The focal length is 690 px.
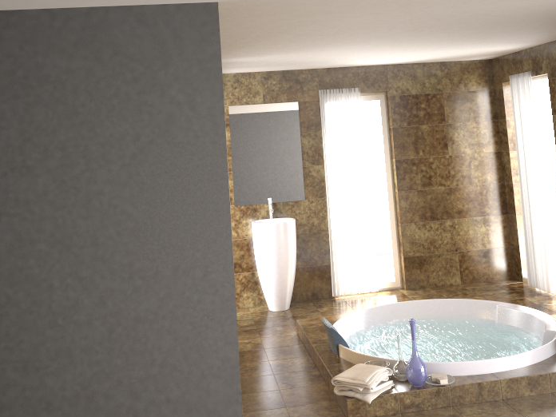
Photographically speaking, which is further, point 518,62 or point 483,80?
point 483,80

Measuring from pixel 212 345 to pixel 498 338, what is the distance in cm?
280

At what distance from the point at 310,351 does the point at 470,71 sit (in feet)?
12.6

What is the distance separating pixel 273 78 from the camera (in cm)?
751

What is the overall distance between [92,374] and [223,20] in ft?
6.92

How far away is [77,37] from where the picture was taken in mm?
3555

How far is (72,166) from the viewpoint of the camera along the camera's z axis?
3.61 meters

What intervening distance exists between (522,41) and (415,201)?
2.26 metres

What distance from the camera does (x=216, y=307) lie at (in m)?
3.77

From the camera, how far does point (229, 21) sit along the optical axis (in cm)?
427

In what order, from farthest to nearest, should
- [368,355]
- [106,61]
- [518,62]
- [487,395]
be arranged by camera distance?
[518,62], [368,355], [487,395], [106,61]

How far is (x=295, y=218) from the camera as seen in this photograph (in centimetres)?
767

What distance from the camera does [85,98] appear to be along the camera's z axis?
11.8 feet

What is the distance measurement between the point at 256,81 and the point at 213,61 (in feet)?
12.7

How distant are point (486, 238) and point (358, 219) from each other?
1504 millimetres

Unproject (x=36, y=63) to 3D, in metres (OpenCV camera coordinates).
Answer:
(-1.26, -0.75, 3.54)

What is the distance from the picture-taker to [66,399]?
3717mm

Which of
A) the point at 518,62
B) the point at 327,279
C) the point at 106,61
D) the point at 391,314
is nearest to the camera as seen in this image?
the point at 106,61

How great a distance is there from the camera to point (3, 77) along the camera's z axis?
3.53 m

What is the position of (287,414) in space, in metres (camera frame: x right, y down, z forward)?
(0.07, 1.27, 4.74)

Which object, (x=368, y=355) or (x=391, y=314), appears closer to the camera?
(x=368, y=355)

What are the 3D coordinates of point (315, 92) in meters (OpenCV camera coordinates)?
(0.42, -1.28, 7.58)

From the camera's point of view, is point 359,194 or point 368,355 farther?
point 359,194
